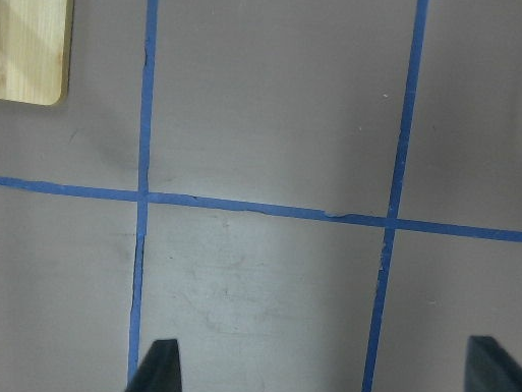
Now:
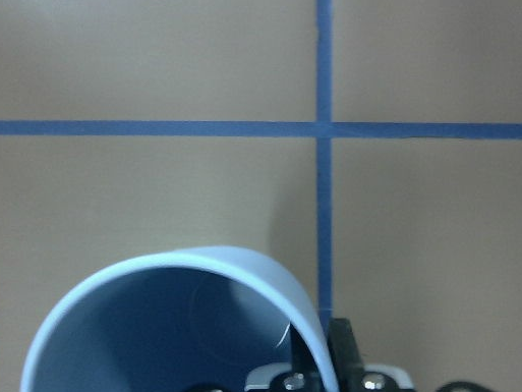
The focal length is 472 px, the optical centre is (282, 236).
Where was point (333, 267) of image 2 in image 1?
[420, 76]
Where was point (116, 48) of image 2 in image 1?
out of view
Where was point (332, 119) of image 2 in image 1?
out of view
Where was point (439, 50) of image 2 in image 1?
out of view
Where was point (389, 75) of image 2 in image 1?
out of view
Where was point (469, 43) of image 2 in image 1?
out of view
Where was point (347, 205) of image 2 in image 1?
[435, 32]
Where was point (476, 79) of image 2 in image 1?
out of view
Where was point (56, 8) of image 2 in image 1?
out of view
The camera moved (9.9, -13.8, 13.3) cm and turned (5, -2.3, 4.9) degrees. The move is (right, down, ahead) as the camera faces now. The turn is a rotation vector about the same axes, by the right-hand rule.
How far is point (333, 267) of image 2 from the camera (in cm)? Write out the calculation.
Same point in image 1: (420, 76)
Lens distortion: small
Without the rotation = (420, 76) rotated by (-5, 2.3, -4.9) degrees = (425, 107)
Shift in y = 107 − 267 = -160 px
Pixels from centre = 107 − 236 = -129 px
Depth = (focal length × move down − pixels from centre × move ahead) ÷ shift = (472 × (-13.8) − (-129) × 13.3) ÷ (-160) = (-6513.6 − (-1715.7)) ÷ (-160) = -4797.9 ÷ (-160) = 30.0 cm
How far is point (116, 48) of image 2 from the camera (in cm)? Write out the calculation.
Same point in image 1: out of view, so can't triangulate
Depth ≈ 30.6 cm
